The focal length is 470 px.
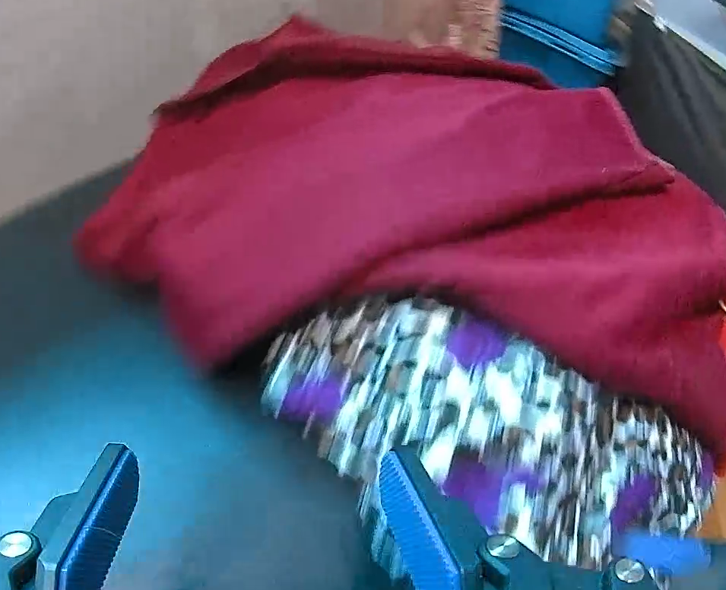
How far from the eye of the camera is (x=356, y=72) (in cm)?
35.6

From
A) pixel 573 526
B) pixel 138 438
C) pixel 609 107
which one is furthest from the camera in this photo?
pixel 609 107

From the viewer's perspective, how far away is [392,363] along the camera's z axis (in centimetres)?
22.4

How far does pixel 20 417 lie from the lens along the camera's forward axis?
8.34 inches

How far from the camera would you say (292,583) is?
177mm

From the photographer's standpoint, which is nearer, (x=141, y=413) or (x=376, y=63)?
(x=141, y=413)

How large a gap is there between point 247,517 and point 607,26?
909 mm

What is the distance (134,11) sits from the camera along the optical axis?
49.2 centimetres

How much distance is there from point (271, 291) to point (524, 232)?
0.14 m

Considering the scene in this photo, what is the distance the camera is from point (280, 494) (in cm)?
20.7

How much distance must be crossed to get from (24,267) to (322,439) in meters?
0.27

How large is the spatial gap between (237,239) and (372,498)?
161mm

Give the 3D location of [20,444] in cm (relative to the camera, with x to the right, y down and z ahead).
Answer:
(-18.4, 8.1, 19.9)

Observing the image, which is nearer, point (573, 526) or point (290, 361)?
point (573, 526)

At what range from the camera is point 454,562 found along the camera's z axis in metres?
0.08

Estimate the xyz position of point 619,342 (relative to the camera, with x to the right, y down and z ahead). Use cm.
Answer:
(12.9, 2.0, 20.9)

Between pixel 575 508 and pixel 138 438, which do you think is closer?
pixel 575 508

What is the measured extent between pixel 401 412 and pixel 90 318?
208mm

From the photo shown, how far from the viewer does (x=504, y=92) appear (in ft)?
1.08

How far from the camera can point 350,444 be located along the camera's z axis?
21.4 cm

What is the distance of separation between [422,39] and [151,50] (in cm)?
46.9

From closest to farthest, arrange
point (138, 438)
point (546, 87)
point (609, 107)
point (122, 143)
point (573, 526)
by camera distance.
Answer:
point (573, 526), point (138, 438), point (609, 107), point (546, 87), point (122, 143)

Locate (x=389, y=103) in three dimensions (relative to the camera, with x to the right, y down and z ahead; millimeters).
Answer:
(24, -136, 321)
